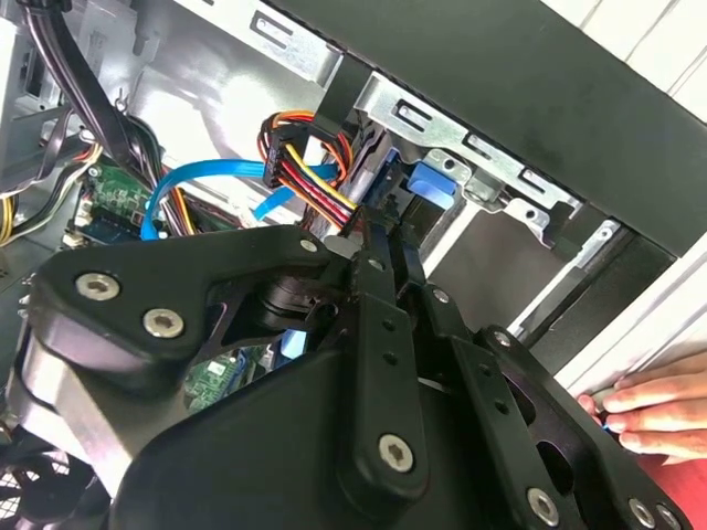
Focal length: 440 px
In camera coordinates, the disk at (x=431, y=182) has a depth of 15 cm.
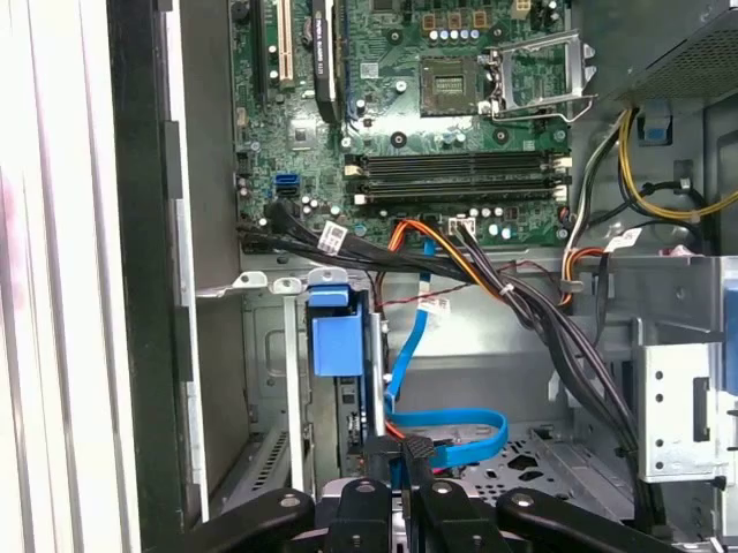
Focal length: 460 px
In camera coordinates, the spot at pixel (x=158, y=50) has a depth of 18 cm.
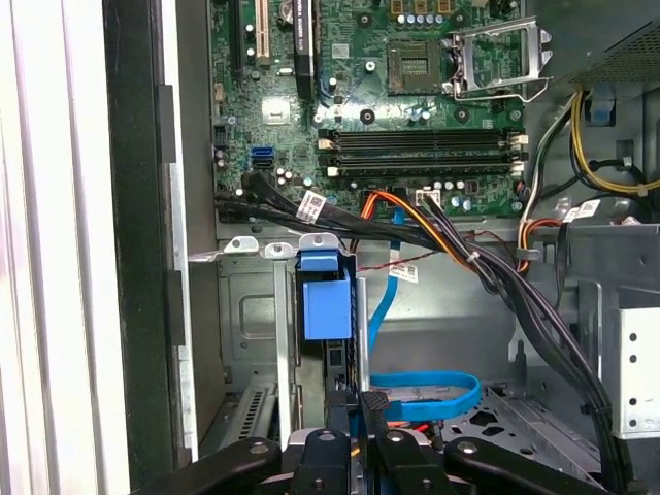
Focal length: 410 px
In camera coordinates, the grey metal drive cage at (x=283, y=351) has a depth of 19 cm.
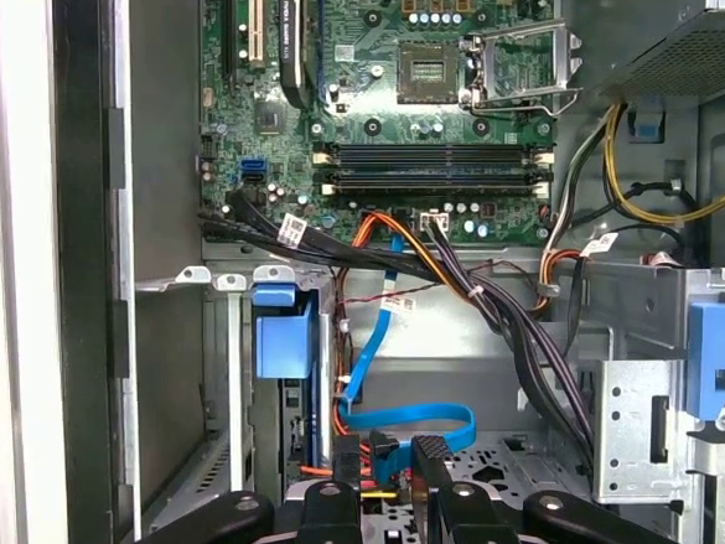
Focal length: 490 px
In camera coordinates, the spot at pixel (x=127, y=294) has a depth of 20 cm.
